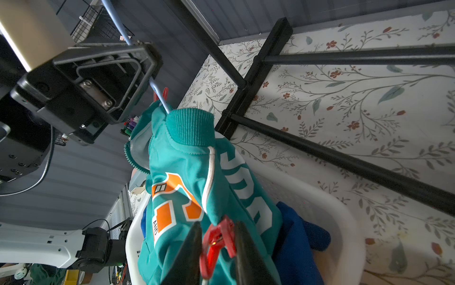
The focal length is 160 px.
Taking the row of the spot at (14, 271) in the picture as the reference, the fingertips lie above it.
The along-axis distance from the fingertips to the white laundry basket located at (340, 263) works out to 10 millimeters.
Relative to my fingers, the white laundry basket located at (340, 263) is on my right.
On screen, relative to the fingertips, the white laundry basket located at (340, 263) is lower.
